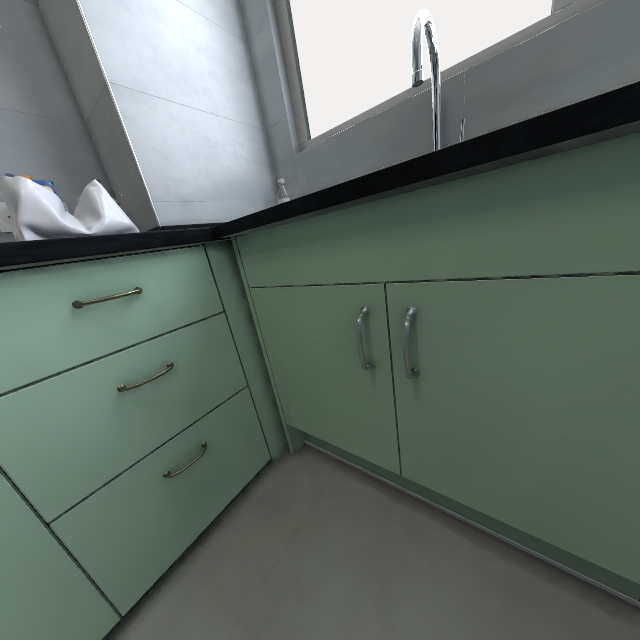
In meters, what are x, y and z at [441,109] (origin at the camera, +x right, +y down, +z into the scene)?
(0.367, -0.636, 0.714)

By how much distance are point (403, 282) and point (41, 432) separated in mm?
700

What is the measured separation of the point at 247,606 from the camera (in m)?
0.538

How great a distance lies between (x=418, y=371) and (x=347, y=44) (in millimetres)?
1172

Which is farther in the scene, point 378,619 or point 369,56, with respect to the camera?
point 369,56

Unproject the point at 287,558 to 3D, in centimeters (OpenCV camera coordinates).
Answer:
(-8.4, 61.3, 60.7)

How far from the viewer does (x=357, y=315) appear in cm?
50.5

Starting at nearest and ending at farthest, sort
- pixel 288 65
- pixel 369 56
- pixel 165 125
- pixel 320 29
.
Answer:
pixel 165 125 < pixel 369 56 < pixel 320 29 < pixel 288 65

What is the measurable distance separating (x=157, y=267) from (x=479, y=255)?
0.642m

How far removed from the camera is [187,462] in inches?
24.74

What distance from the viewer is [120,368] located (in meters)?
0.504

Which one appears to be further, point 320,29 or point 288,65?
point 288,65

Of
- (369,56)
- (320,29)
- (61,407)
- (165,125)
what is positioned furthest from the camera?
(320,29)

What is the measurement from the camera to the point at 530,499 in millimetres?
429

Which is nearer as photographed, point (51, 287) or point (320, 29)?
point (51, 287)

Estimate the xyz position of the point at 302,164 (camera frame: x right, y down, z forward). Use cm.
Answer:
(-7.7, -68.6, 104.2)

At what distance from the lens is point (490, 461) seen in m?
0.448

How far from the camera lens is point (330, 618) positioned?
19.65 inches

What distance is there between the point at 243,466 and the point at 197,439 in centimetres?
21.5

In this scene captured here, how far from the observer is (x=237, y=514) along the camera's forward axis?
732mm

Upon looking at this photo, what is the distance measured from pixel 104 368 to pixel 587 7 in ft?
4.390

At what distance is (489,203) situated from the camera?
317 millimetres

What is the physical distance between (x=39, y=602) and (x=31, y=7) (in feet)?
5.027
